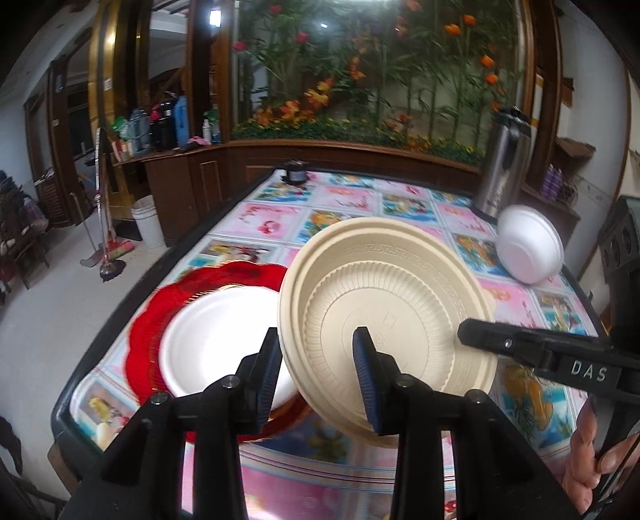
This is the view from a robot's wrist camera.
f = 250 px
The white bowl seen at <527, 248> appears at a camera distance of 278 mm.
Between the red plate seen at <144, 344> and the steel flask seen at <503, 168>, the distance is 728 mm.
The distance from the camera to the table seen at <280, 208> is 502 mm.
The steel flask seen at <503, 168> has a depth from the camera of 427 mm.
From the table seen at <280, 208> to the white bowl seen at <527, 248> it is 472 mm.
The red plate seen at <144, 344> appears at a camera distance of 188 mm.
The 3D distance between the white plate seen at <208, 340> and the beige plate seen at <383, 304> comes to 159 mm.
